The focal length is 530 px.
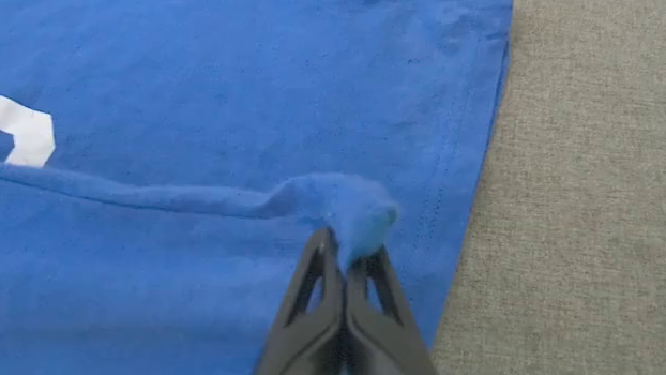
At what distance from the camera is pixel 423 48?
9.75 inches

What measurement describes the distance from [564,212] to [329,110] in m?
0.108

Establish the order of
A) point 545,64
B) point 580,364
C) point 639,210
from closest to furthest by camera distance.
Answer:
point 580,364, point 639,210, point 545,64

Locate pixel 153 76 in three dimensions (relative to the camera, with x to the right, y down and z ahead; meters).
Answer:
(-0.085, -0.052, 0.249)

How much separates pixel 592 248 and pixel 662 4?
0.492 ft

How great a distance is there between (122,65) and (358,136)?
4.75 inches

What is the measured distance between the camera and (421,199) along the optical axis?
21.1 cm

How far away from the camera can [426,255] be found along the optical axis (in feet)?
0.657

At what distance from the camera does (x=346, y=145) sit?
22.6cm

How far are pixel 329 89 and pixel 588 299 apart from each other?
0.453 feet

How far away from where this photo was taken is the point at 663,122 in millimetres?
230

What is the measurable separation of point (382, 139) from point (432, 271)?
0.061m

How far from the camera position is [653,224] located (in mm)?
208

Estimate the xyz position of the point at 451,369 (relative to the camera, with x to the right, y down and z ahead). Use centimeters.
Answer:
(4.2, 6.4, 18.7)

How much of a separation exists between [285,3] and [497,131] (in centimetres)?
12.5

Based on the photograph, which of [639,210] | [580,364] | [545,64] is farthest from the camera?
[545,64]

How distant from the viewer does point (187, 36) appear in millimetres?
260

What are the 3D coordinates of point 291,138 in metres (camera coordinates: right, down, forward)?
(-0.018, -0.021, 0.229)

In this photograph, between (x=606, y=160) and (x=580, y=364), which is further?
(x=606, y=160)

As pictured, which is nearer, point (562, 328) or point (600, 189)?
point (562, 328)

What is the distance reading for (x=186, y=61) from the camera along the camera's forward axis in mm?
253

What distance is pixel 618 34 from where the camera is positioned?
25.4 centimetres

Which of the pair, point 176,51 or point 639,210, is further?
point 176,51
